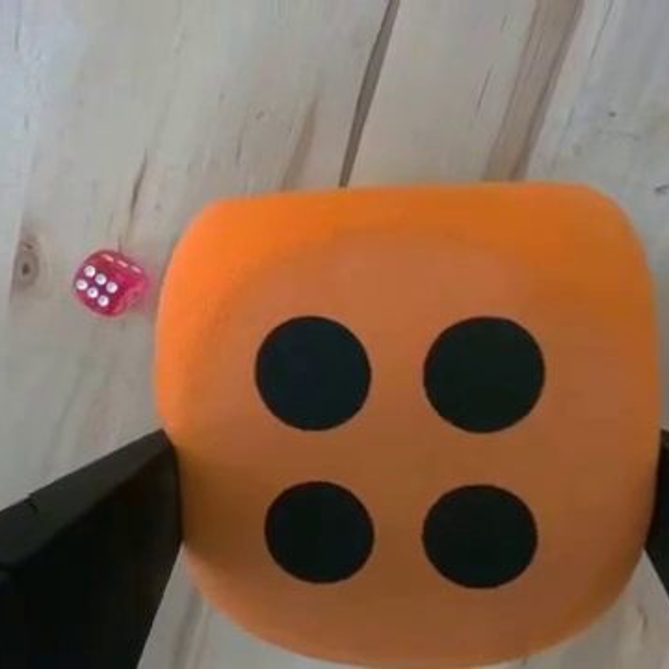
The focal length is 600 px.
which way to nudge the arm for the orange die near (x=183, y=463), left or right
left
